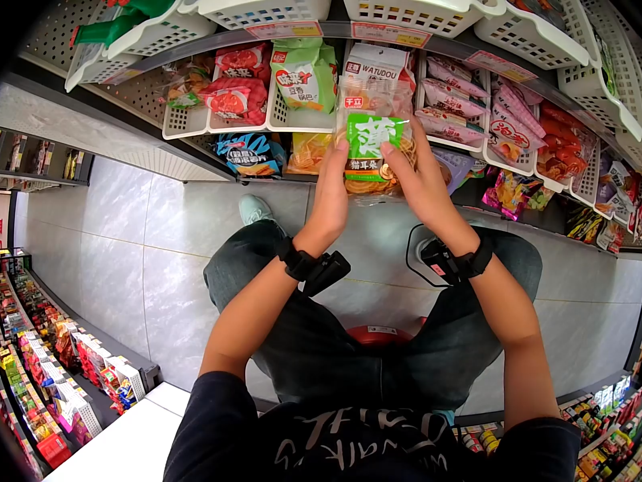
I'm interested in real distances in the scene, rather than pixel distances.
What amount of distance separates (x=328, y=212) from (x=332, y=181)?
0.034m

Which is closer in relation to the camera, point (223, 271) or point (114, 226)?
point (223, 271)

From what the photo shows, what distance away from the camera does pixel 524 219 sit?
25.12 inches

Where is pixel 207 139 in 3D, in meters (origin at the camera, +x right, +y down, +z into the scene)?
(-0.319, -0.283, 0.596)

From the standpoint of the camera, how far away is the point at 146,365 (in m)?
0.948

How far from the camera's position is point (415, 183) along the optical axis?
243 millimetres

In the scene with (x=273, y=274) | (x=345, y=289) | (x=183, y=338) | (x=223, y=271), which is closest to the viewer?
(x=273, y=274)

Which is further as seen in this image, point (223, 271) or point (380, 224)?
point (380, 224)

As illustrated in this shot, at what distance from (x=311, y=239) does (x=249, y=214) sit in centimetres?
59.7

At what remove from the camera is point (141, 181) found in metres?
0.995

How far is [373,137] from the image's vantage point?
24.9 cm

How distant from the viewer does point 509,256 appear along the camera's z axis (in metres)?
0.309

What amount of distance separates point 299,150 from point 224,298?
0.460 m

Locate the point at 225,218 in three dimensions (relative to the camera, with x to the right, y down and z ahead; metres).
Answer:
(-0.377, -0.092, 0.919)

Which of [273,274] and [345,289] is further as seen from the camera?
[345,289]

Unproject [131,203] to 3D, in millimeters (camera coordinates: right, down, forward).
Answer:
(-1009, -214, 1010)

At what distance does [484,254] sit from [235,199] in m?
0.876

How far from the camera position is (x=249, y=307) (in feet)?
0.962

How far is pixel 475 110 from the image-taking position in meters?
0.296

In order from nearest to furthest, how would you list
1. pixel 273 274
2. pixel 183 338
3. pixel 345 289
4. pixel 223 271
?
pixel 273 274
pixel 223 271
pixel 345 289
pixel 183 338

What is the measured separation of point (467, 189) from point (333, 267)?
610mm

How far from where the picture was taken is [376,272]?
0.874 m

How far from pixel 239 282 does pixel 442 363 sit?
379mm
